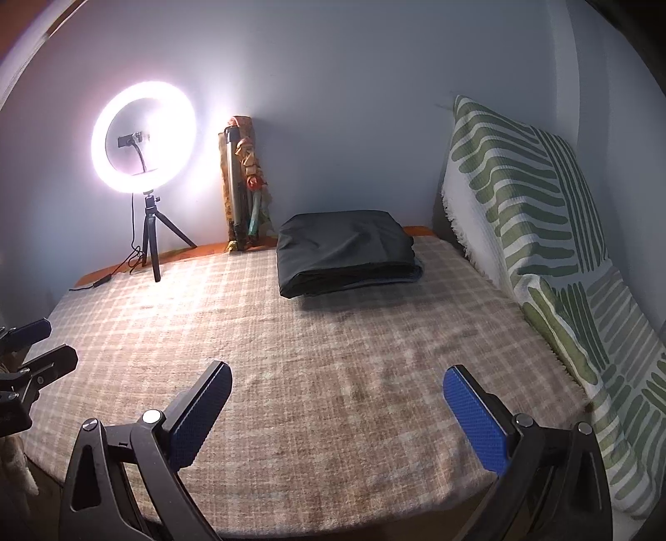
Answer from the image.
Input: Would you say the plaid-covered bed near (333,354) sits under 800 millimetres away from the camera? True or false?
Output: True
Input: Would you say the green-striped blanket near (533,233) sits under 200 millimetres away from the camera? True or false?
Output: False
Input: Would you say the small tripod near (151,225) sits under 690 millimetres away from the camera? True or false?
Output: True
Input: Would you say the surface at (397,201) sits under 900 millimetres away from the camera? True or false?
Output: True
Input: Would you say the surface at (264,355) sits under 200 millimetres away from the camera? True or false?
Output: False
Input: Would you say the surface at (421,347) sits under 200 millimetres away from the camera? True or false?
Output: False
